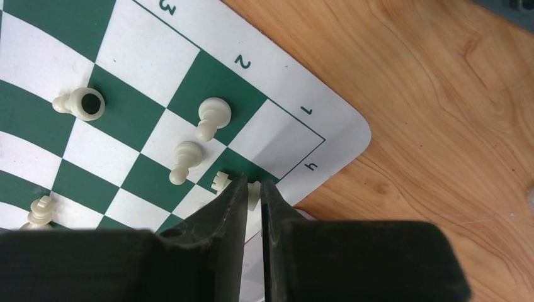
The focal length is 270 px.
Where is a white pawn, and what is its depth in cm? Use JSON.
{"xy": [214, 109], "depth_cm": 12.8}
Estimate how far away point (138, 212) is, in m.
0.19
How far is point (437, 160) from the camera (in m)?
0.14
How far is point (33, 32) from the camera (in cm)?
11.8
